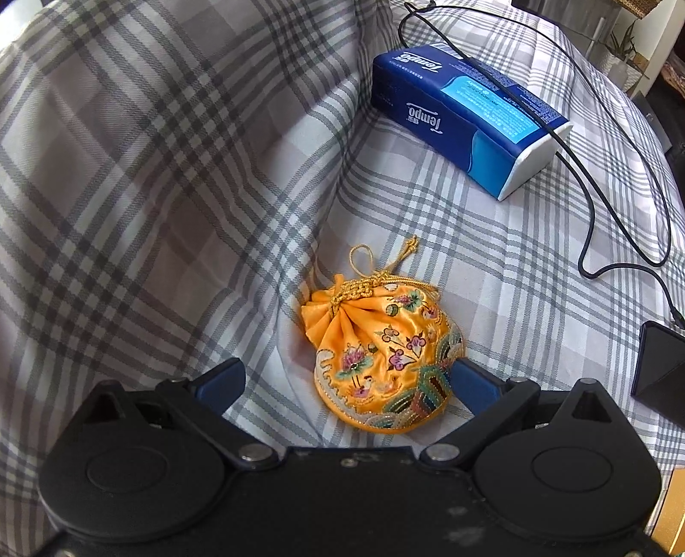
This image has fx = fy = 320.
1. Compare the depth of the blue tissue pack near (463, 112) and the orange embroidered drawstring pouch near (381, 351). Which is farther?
The blue tissue pack is farther.
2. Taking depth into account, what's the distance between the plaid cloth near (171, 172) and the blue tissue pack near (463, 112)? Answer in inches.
Approximately 7.8 inches.
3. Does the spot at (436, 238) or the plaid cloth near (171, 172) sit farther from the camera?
The spot at (436, 238), I'd say.
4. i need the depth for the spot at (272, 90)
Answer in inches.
Depth: 6.3 inches.
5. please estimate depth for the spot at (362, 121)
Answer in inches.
Approximately 10.5 inches.
